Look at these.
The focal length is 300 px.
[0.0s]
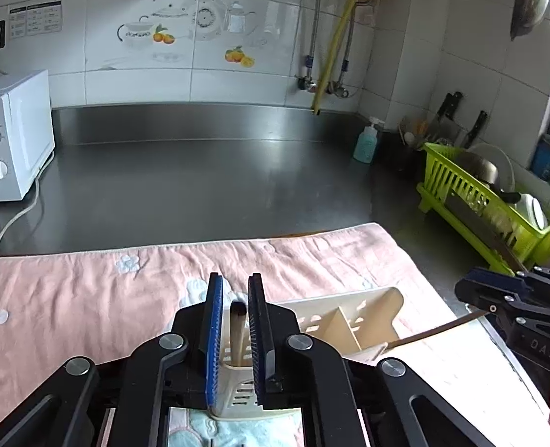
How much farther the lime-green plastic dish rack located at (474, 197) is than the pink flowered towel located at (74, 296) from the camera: 28 centimeters.
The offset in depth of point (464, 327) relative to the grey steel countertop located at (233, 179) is -30 centimeters.
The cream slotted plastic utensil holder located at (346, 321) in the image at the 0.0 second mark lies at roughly 29 centimeters from the camera.
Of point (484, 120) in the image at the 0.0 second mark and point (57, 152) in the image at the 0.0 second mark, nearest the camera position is point (57, 152) in the image at the 0.0 second mark.
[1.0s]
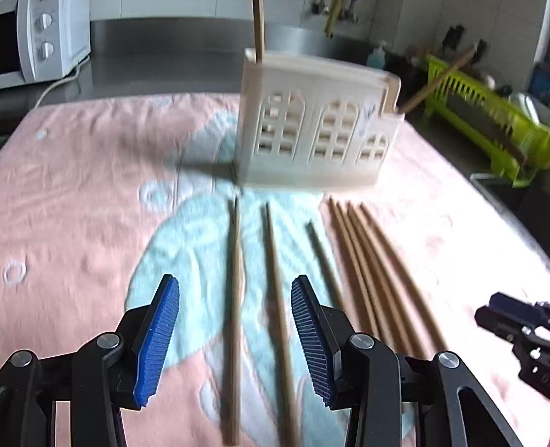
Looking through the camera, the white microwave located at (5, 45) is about 41 centimeters away.
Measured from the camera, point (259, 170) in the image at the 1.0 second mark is 34 centimeters away.
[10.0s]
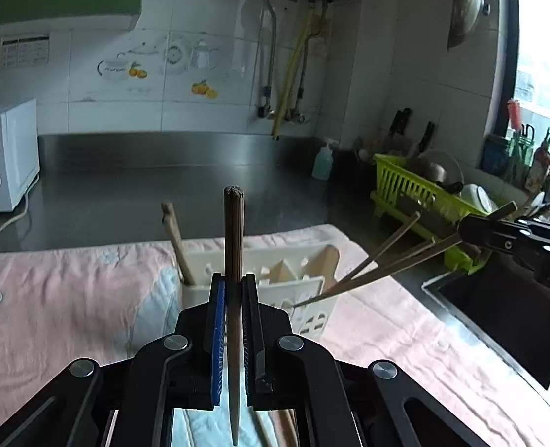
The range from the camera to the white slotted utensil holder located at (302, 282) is 31 centimeters.
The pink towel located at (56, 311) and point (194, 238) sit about 33 centimeters from each other.
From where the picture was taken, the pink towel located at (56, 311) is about 34 centimeters away.
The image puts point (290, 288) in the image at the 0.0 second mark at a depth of 48 centimeters.
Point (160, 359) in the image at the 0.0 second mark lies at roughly 7 centimeters from the camera.
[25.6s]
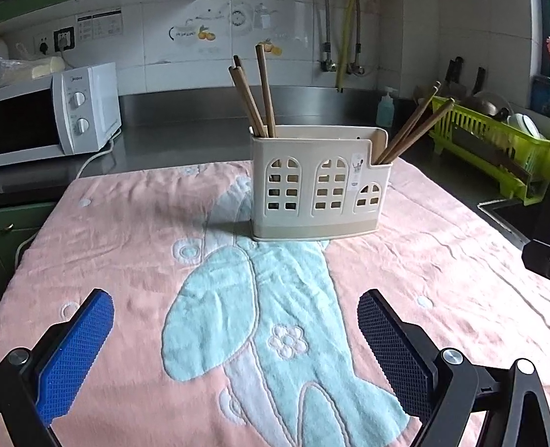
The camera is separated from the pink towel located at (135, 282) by 33 centimeters.
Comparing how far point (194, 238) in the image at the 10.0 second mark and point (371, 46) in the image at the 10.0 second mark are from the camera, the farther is point (371, 46) in the image at the 10.0 second mark.
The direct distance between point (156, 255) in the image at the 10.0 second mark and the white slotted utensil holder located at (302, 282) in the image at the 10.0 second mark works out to 33 centimeters.
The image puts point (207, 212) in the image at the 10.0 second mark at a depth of 75 centimeters.
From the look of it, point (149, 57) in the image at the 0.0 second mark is 74 centimeters from the camera.
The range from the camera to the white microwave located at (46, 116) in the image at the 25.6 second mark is 62 centimeters.
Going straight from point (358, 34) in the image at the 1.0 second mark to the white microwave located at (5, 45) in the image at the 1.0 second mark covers 125 centimeters.
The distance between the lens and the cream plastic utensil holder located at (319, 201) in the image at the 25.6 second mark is 40 centimeters.
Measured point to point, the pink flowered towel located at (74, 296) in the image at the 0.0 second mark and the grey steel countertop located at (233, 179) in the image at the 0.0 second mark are 49 centimeters apart.
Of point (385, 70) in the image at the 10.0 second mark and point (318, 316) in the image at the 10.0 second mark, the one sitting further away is point (385, 70) in the image at the 10.0 second mark.
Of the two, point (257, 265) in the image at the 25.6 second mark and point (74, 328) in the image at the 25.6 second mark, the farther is point (257, 265) in the image at the 25.6 second mark.
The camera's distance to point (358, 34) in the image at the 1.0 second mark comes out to 106 centimeters.
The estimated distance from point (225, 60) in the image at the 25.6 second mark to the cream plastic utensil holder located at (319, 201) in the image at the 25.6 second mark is 89 centimeters.
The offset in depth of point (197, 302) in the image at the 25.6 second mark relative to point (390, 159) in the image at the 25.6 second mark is -8 centimeters.
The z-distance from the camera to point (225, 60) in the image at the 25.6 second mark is 102 centimeters.
